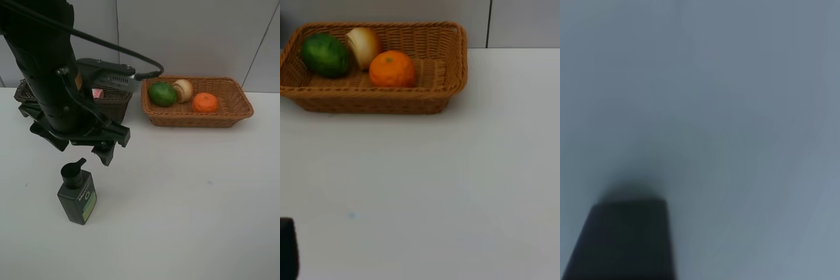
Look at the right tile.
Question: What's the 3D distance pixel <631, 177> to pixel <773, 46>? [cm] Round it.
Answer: Taking depth into account, pixel <631, 177> and pixel <773, 46> are 8 cm apart.

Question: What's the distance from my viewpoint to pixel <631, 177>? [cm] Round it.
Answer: Relative to the camera, pixel <631, 177> sits at a depth of 26 cm.

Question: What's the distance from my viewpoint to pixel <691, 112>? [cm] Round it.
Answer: The picture puts pixel <691, 112> at a depth of 25 cm.

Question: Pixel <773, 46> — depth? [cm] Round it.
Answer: Seen from the camera, pixel <773, 46> lies at a depth of 25 cm.

